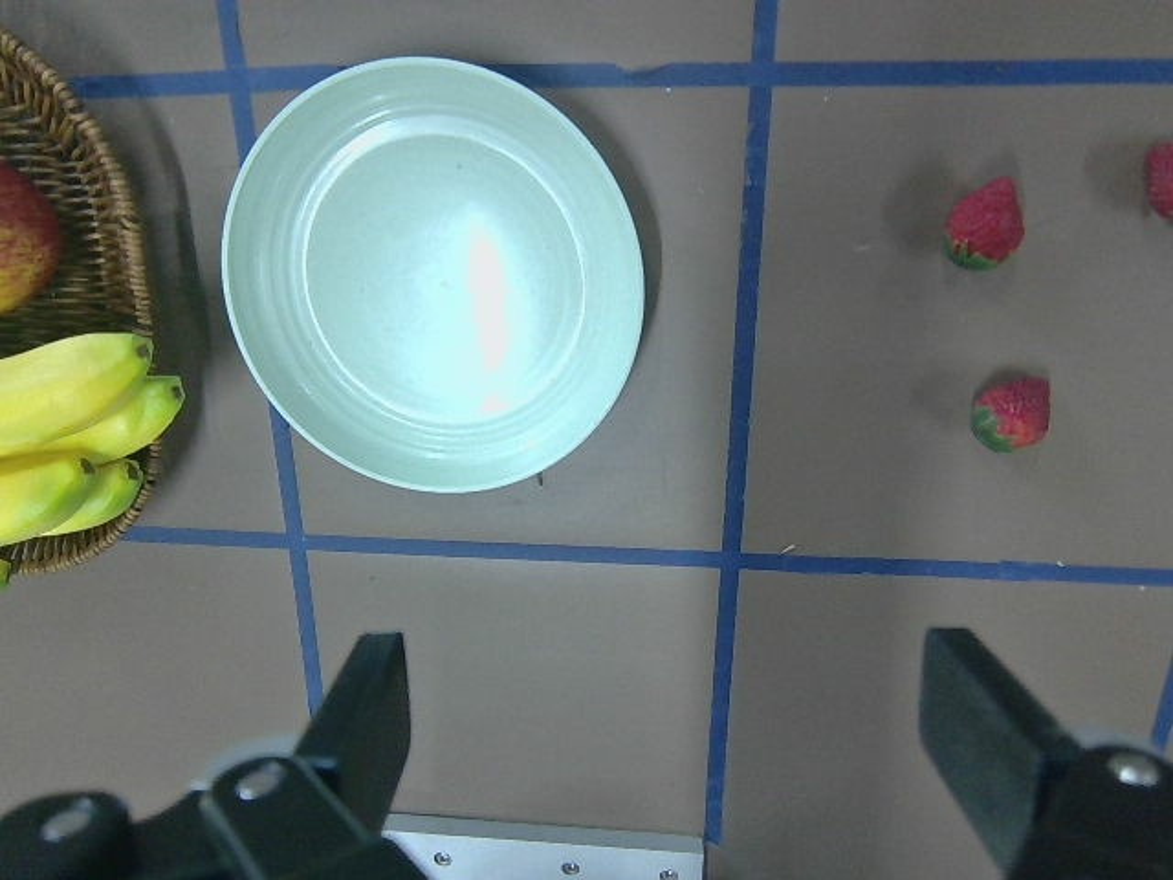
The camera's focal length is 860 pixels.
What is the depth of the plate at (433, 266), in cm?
38.9
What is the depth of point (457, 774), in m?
0.518
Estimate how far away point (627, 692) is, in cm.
48.6
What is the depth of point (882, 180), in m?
0.379
